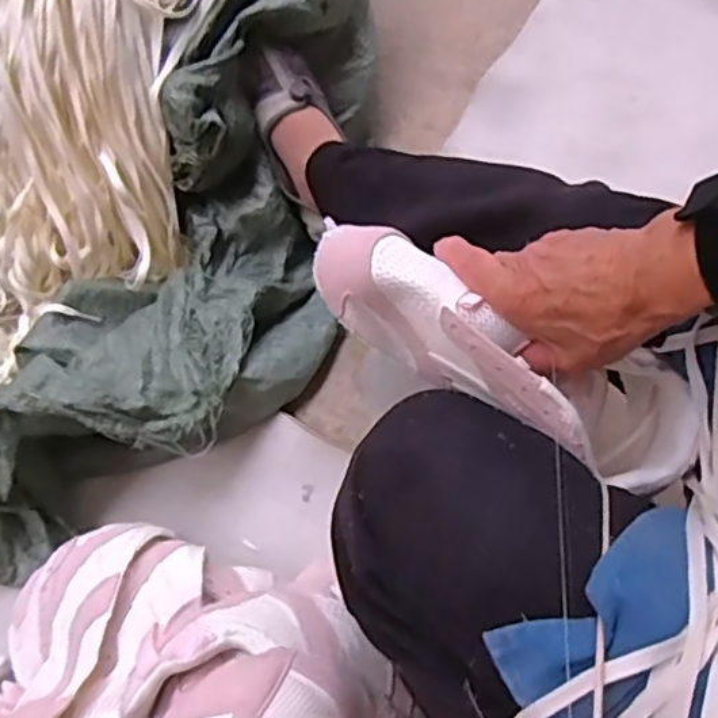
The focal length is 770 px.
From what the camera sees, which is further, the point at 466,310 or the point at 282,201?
the point at 282,201

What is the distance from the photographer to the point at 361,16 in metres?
0.871

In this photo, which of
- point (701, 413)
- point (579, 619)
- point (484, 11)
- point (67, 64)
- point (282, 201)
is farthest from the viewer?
point (484, 11)

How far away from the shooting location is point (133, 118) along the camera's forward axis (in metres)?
0.740

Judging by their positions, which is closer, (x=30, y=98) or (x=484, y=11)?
(x=30, y=98)

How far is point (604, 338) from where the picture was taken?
376mm

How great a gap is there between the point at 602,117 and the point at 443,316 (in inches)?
23.04

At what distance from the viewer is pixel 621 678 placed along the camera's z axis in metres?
0.315

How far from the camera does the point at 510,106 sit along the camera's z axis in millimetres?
891

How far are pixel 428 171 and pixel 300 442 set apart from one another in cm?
28.3

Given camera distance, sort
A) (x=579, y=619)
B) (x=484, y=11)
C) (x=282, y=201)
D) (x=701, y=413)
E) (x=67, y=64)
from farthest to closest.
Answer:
(x=484, y=11)
(x=282, y=201)
(x=67, y=64)
(x=701, y=413)
(x=579, y=619)

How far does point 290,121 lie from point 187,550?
0.421 metres

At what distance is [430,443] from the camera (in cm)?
40.2

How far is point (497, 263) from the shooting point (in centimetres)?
42.6

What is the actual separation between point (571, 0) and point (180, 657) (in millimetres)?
892

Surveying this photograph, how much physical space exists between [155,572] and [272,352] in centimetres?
24.2

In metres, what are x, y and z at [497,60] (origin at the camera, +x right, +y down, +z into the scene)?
(0.171, -0.357, 0.937)

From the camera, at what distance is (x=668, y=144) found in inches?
34.11

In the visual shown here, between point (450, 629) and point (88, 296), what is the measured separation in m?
0.509

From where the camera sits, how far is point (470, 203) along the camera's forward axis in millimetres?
563

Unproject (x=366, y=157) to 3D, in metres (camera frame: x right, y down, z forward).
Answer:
(0.011, -0.191, 0.760)

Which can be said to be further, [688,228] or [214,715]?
[214,715]

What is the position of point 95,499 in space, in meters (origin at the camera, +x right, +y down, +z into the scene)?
(-0.251, 0.139, 0.787)
